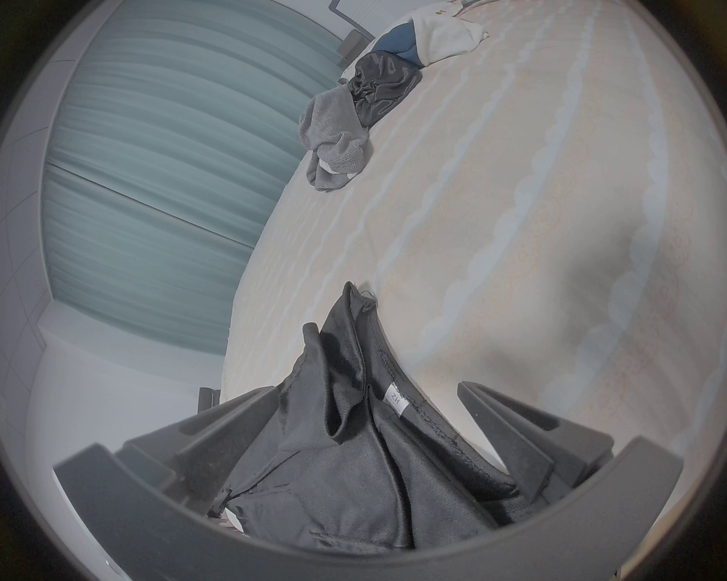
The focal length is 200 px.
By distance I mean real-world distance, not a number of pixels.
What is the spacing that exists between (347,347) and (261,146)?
151.0cm

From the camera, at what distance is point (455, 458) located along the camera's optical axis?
0.254ft

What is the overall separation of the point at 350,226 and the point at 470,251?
0.541 feet

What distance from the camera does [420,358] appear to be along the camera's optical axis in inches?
4.81

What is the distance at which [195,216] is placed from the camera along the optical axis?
3.731 feet

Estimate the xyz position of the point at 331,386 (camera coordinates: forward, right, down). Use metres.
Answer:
(0.141, -0.025, 0.073)

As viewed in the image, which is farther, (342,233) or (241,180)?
(241,180)

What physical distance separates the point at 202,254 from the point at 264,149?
3.154ft

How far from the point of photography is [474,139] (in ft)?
0.432

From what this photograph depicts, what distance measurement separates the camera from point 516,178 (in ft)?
0.327

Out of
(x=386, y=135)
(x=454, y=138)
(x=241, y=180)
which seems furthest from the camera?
(x=241, y=180)

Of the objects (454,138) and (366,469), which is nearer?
(366,469)

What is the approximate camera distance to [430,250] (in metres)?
0.142

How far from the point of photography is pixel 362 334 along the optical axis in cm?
15.8

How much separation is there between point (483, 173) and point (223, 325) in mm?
2388

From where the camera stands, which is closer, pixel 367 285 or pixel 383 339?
pixel 383 339

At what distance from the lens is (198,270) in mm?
1382

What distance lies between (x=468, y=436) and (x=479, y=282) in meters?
0.088

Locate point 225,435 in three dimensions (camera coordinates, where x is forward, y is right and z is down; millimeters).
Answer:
(51, -49, 51)

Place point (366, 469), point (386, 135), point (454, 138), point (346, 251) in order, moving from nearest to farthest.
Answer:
point (366, 469) → point (454, 138) → point (346, 251) → point (386, 135)

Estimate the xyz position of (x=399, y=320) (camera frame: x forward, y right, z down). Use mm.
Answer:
(145, 27, 22)

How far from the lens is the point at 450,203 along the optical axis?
138mm

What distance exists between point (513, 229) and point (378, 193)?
16.2 centimetres
